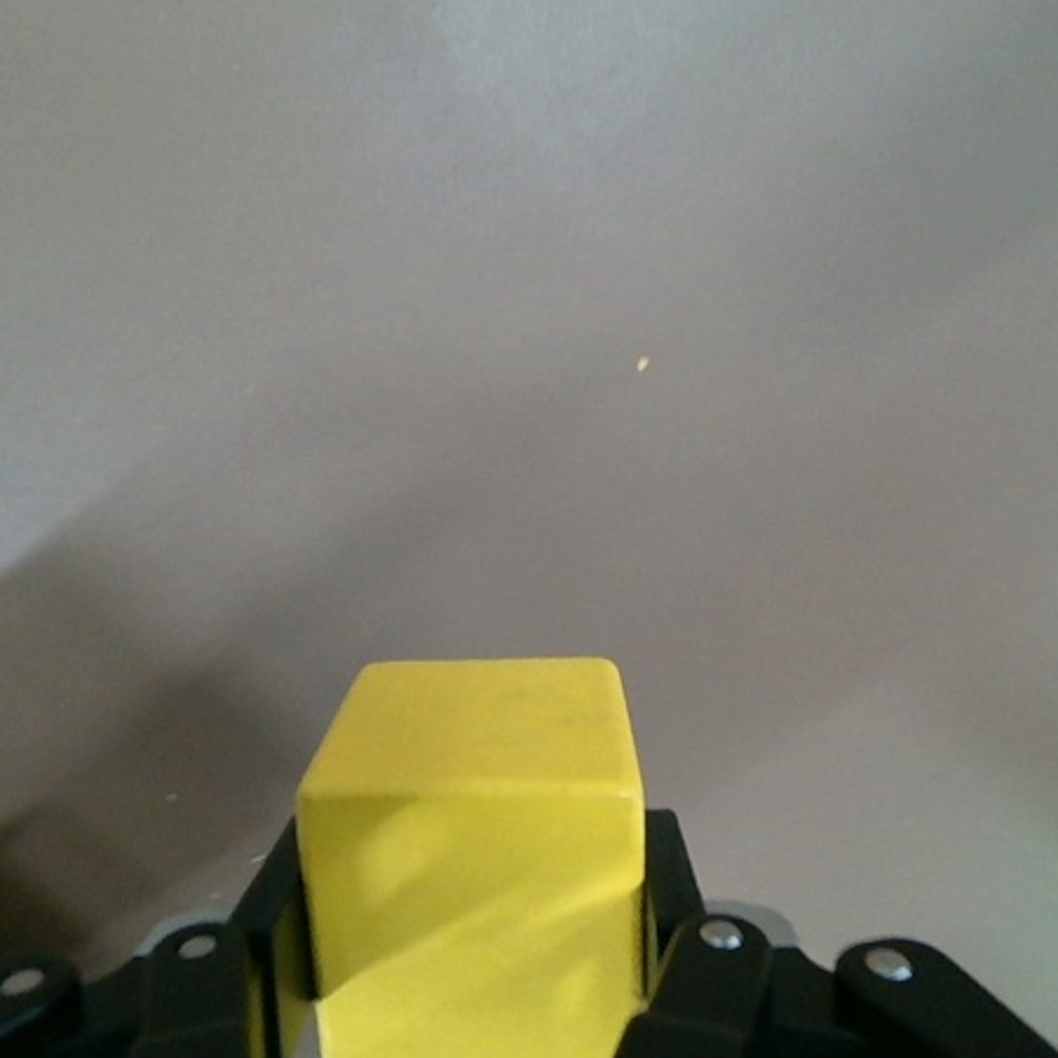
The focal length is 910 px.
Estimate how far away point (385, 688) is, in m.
0.16
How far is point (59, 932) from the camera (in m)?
0.47
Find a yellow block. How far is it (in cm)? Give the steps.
Pixel: (472, 819)
Opposite edges: (306, 871), (644, 864)
Span in the image = √((644 − 306)² + (871 − 864)²) = 338 px
True span ≈ 4.8 cm
Depth = focal length × true span ÷ span in the image = 910 × 4.8 ÷ 338 = 12.9 cm
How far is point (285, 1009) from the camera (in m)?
0.12
